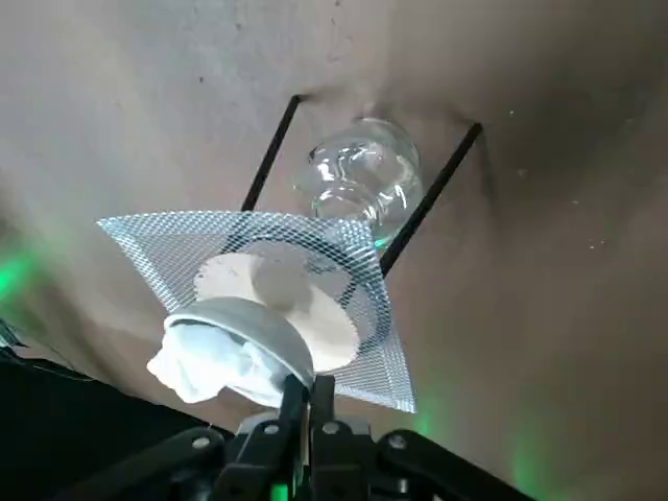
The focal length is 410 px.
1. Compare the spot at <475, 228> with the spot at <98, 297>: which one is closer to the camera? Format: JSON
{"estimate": "spot at <475, 228>"}
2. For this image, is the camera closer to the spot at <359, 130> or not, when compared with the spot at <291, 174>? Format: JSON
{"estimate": true}
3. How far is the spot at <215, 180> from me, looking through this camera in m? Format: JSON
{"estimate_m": 0.325}
